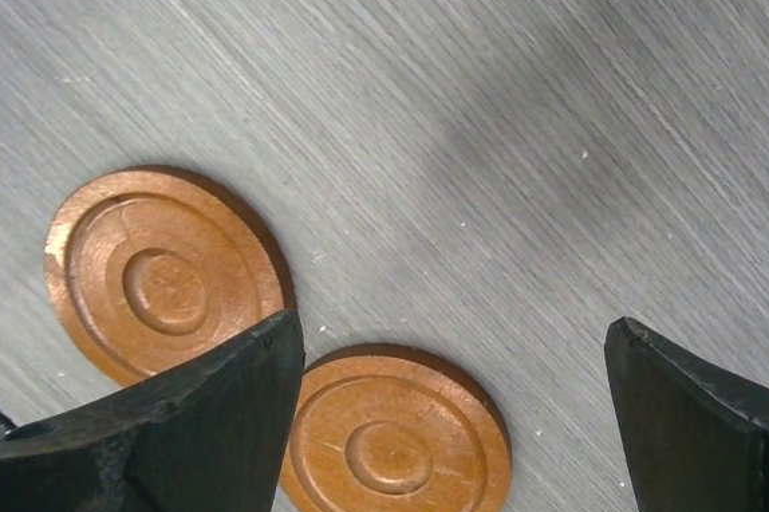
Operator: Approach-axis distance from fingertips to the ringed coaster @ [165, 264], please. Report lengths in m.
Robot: 0.074 metres
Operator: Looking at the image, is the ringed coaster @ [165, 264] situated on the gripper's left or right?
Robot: Left
